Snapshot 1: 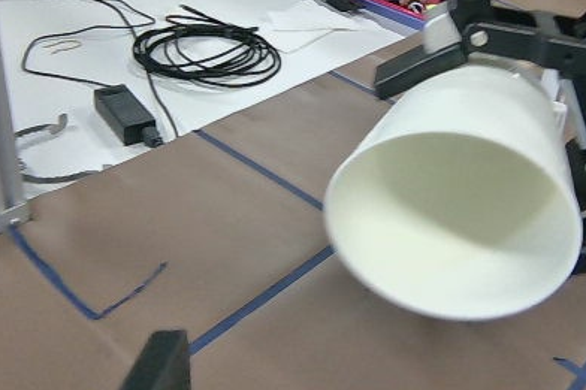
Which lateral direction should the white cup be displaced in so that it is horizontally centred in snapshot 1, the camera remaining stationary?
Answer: Left.
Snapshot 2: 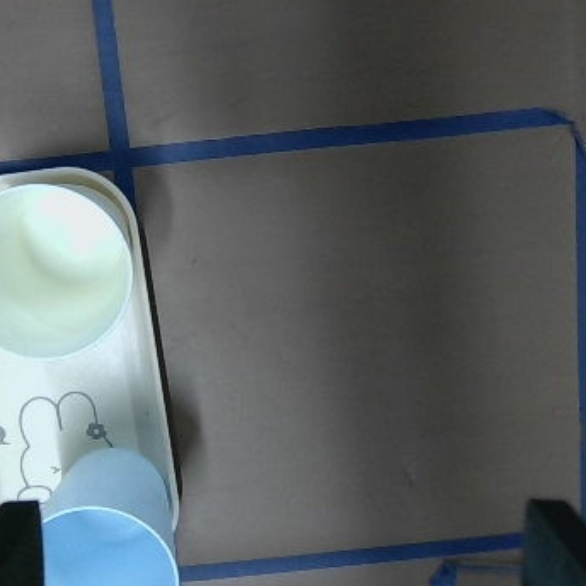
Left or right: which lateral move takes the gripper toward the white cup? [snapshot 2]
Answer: Left.
